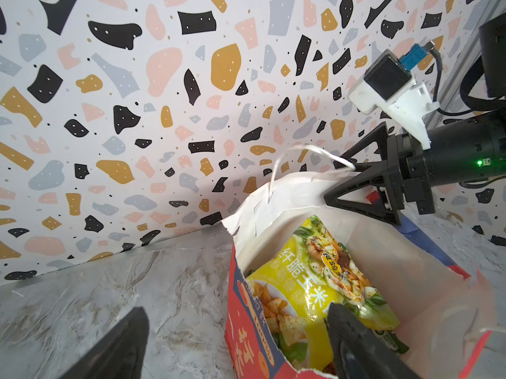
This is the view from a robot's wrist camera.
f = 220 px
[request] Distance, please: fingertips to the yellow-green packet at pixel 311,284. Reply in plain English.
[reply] The yellow-green packet at pixel 311,284 lies roughly 162 millimeters from the fingertips.
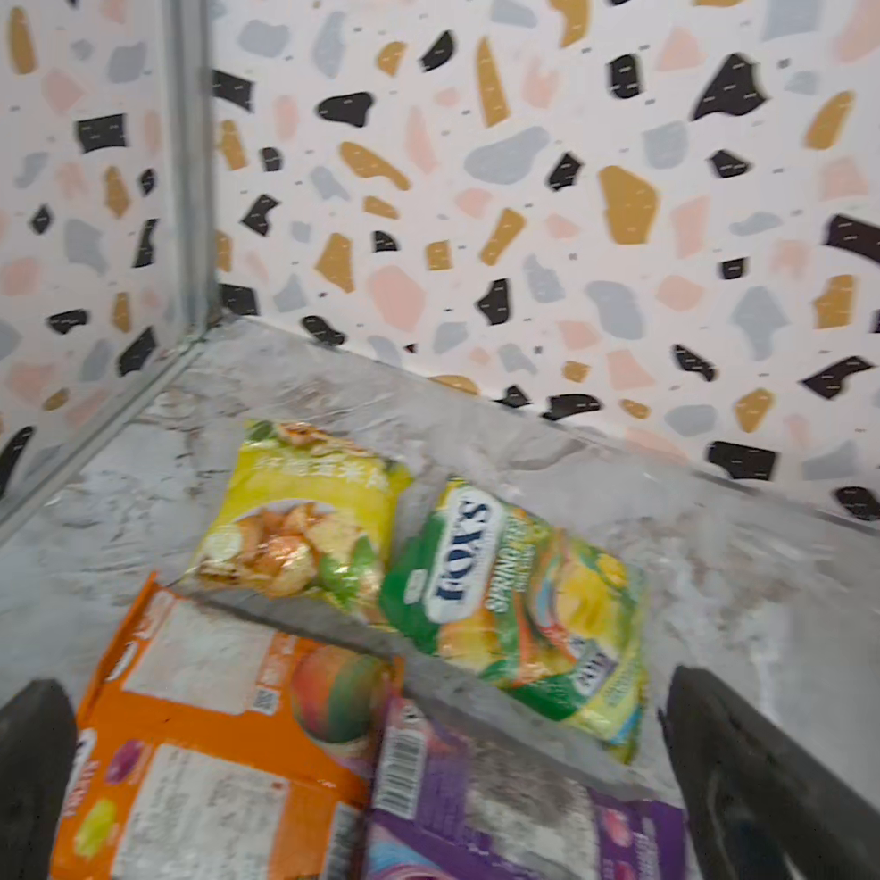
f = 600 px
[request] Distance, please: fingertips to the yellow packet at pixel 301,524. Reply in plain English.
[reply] The yellow packet at pixel 301,524 lies roughly 263 millimeters from the fingertips.
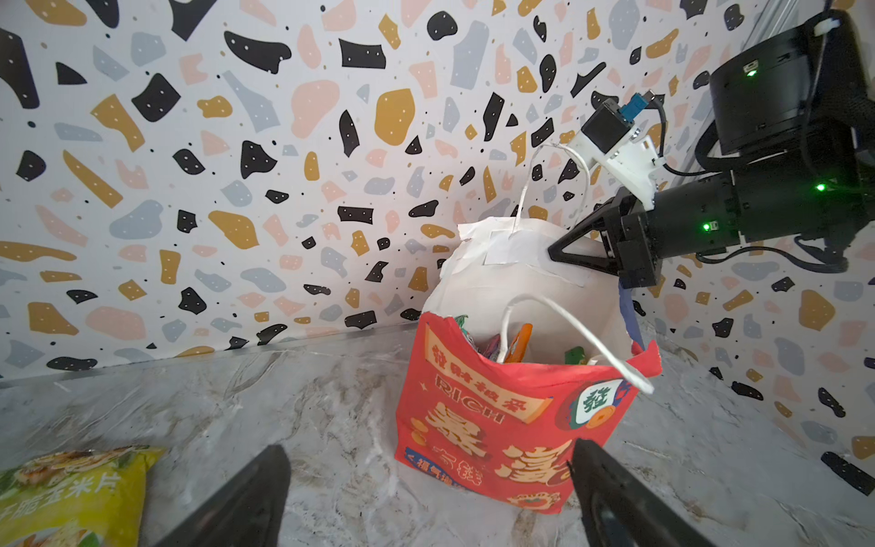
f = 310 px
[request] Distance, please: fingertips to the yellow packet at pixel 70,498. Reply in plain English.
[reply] The yellow packet at pixel 70,498 lies roughly 390 millimeters from the fingertips.
